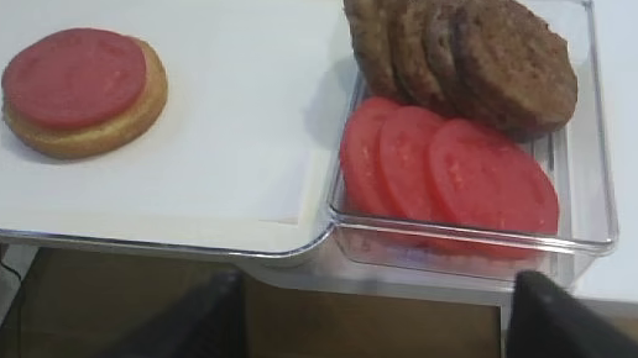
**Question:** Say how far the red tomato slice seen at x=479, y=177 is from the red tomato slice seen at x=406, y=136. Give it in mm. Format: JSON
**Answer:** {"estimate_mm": 43}

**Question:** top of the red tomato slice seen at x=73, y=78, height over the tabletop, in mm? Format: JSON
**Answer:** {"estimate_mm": 21}

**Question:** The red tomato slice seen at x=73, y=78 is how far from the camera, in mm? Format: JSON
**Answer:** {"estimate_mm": 362}

